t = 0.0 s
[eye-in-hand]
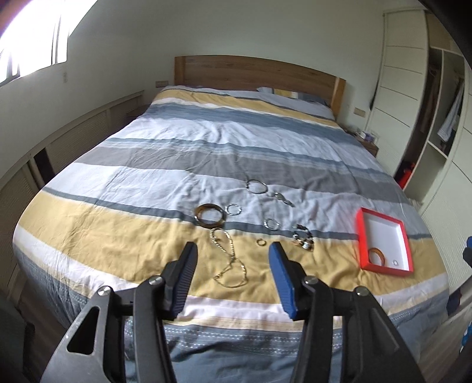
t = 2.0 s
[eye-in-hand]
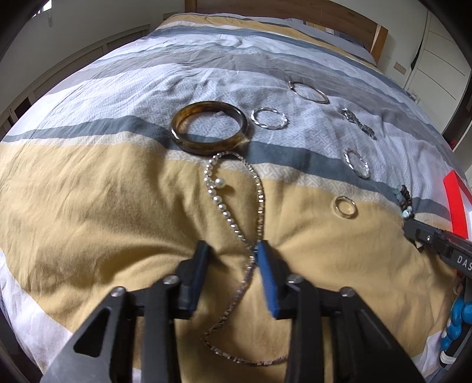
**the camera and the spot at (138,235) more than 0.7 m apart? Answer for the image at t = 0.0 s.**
No.

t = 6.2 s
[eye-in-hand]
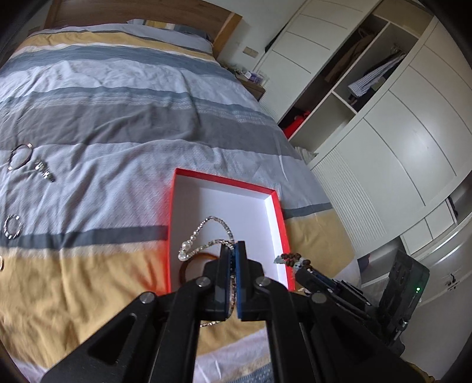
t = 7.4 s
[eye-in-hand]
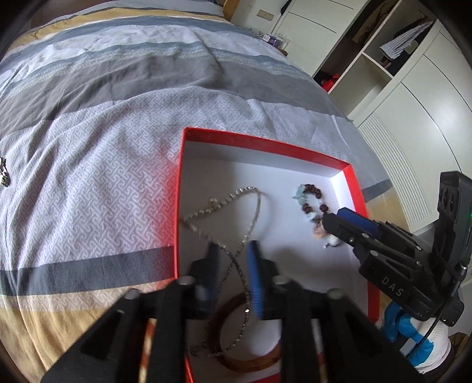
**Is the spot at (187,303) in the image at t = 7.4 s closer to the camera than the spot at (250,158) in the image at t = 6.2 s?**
Yes.

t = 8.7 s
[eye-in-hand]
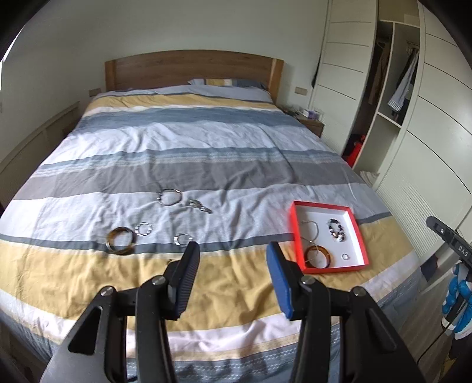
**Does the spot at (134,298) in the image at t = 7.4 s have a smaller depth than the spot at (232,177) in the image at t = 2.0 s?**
Yes.

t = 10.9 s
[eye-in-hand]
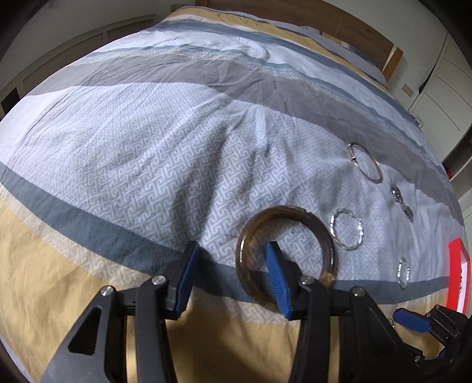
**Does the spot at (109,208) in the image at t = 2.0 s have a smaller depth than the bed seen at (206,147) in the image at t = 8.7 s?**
Yes.

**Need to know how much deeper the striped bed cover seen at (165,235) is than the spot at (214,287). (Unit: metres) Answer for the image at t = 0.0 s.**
0.073 m.

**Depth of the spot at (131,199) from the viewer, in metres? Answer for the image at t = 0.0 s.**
0.451 m.

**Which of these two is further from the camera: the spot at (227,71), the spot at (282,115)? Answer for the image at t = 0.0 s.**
The spot at (227,71).

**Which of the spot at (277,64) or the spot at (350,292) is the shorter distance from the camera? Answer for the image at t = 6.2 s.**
The spot at (350,292).

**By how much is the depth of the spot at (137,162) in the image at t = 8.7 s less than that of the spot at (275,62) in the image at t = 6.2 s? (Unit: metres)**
0.815 m.

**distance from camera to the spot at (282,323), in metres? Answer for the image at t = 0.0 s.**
0.260 m.

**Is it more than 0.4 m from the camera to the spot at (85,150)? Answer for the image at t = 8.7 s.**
Yes.

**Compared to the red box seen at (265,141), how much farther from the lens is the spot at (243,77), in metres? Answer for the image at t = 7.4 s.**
0.124 m.

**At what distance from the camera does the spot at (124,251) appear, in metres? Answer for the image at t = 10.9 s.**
0.089 m.

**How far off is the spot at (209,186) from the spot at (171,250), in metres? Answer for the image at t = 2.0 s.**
0.050 m.

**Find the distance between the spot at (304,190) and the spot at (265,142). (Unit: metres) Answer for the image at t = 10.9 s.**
0.055 m.

